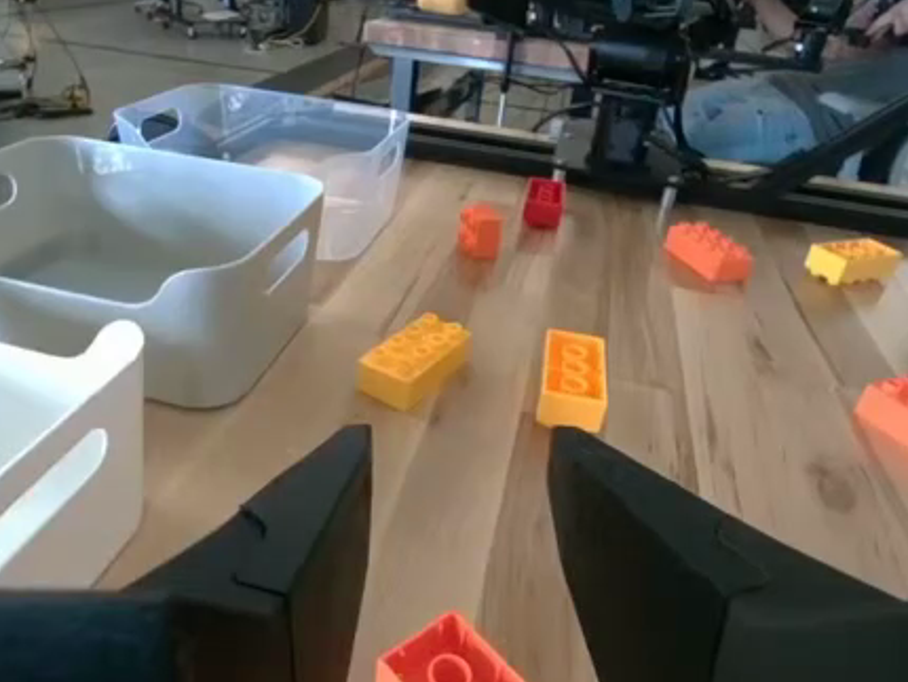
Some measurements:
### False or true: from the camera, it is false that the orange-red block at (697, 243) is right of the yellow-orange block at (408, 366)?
false

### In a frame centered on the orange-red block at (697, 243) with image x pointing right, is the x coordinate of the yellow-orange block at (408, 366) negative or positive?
negative

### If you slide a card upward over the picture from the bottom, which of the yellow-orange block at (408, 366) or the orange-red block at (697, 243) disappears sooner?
the yellow-orange block

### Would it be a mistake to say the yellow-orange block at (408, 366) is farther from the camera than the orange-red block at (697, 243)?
yes

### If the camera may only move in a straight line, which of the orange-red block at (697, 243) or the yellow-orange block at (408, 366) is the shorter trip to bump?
the yellow-orange block

